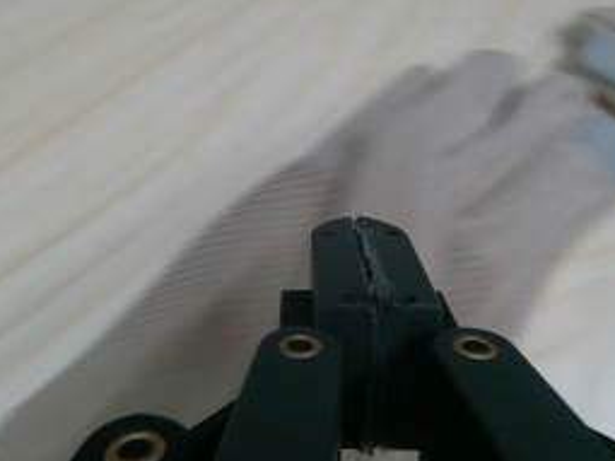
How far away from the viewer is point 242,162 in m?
0.175

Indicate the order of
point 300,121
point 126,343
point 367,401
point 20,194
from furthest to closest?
1. point 300,121
2. point 20,194
3. point 126,343
4. point 367,401

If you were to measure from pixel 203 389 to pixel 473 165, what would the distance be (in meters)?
0.113

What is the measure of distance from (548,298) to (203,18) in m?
0.163

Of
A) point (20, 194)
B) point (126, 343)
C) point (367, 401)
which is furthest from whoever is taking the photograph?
point (20, 194)

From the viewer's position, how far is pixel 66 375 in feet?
0.453

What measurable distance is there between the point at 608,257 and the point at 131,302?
0.149 m

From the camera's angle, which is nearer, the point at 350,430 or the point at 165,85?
the point at 350,430

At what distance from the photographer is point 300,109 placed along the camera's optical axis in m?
0.188

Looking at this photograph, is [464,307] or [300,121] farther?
[300,121]

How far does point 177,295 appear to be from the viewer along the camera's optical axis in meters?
0.151

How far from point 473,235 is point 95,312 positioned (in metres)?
0.115

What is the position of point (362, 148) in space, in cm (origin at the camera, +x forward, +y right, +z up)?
(17.8, 1.9, 2.8)

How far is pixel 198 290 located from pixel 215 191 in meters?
0.034

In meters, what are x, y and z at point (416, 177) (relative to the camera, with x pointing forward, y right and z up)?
(0.172, 0.036, 0.017)

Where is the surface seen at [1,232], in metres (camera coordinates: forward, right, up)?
(0.157, -0.092, -0.001)

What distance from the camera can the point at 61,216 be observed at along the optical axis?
16.1cm

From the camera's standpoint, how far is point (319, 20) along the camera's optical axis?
0.212 metres

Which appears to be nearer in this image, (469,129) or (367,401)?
(367,401)

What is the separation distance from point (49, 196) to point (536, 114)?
0.169 metres

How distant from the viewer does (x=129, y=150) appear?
0.174 metres

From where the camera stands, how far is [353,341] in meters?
0.078

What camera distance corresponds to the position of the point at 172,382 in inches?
5.48
